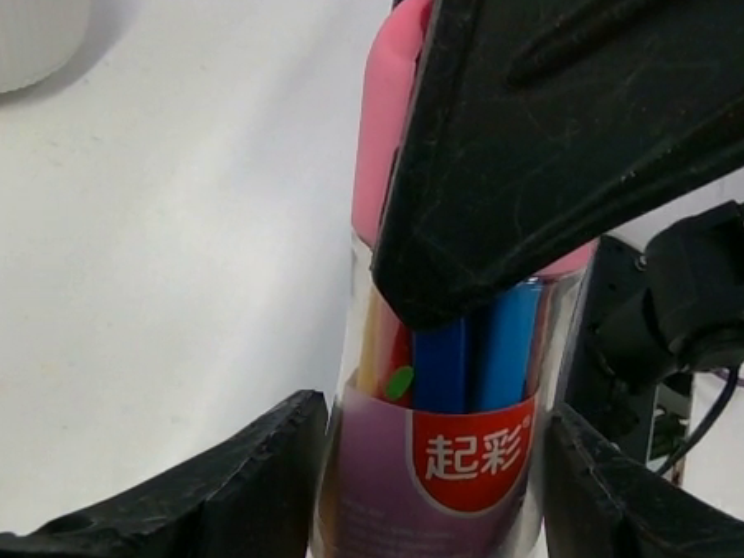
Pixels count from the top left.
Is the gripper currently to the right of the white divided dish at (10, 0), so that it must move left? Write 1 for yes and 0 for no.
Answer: 1
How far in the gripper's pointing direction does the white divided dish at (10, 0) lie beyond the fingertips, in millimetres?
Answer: 232 mm ahead.
